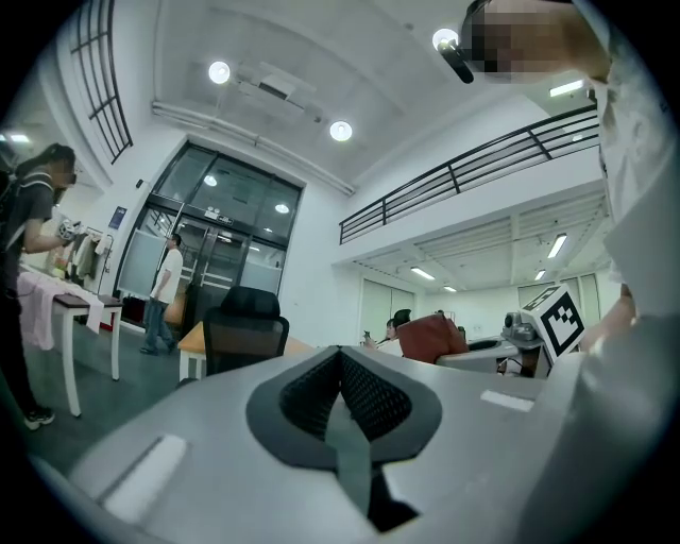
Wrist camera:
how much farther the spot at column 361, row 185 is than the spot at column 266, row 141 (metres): 1.33
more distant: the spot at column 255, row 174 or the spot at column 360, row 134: spot at column 255, row 174
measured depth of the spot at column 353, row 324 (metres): 4.15
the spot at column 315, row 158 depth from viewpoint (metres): 3.77
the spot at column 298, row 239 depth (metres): 3.67
